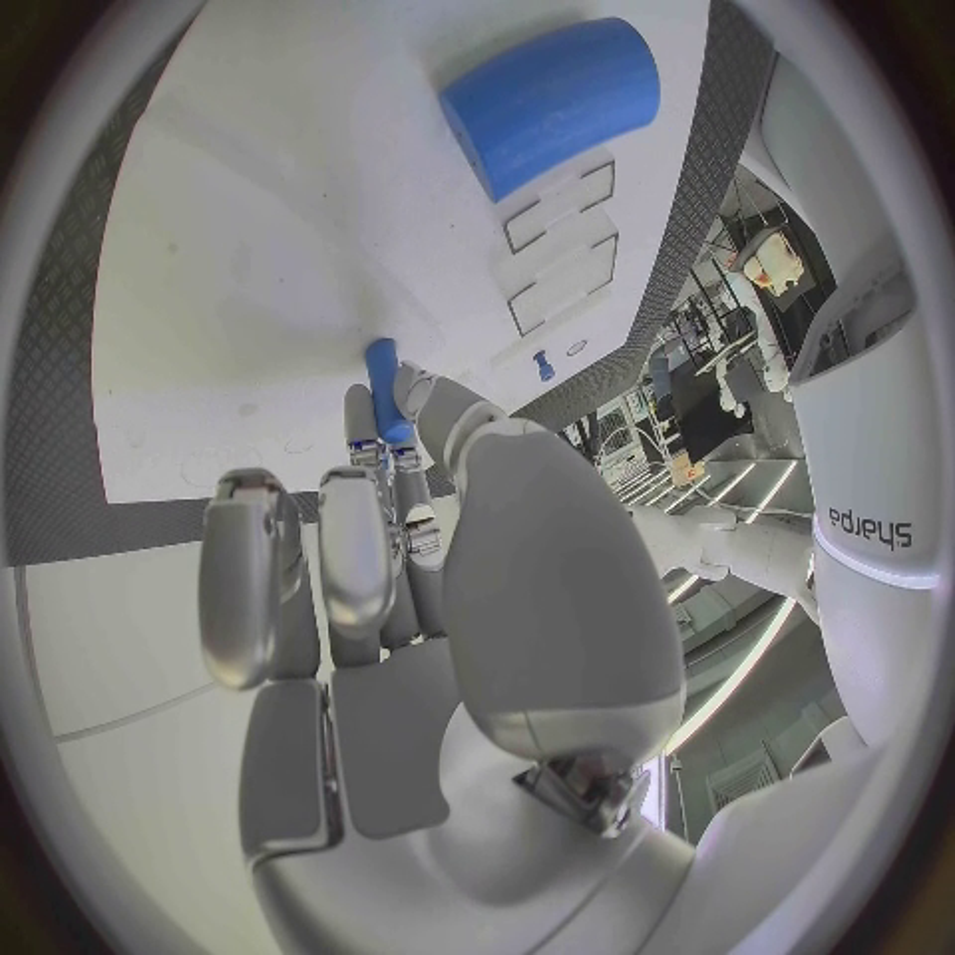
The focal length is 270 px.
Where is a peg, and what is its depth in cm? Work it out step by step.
Location: (382, 388)
Opposite edges: (376, 341), (399, 446)
Size in the image = sqrt((399 - 376)^2 + (446 - 341)^2) = 107 px
Actual size ≈ 4.9 cm
Distance = focal length * actual size / size in the image = 270 * 4.9 / 107 = 12.4 cm
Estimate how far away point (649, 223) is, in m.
0.123
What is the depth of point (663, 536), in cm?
37.4
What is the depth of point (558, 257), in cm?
11.6
